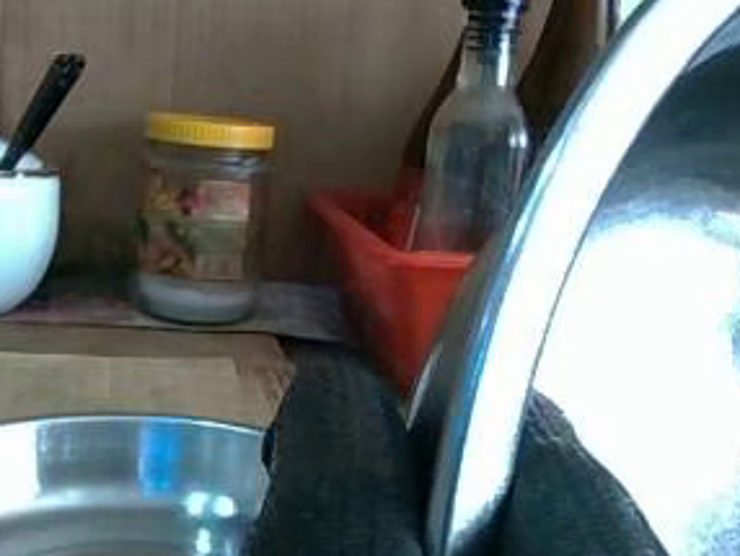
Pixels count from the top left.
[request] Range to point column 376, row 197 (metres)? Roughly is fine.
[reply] 0.69 m.
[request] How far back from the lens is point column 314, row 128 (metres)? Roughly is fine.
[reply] It's about 0.68 m away.
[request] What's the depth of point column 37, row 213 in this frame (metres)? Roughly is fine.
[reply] Around 0.56 m.
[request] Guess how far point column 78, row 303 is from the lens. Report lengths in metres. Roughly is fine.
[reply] Its depth is about 0.61 m.
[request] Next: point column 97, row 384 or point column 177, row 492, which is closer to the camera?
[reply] Point column 177, row 492 sits closer.
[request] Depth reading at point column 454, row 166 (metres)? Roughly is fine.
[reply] Close to 0.52 m.
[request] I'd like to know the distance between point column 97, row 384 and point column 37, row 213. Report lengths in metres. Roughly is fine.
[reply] Somewhere around 0.15 m.
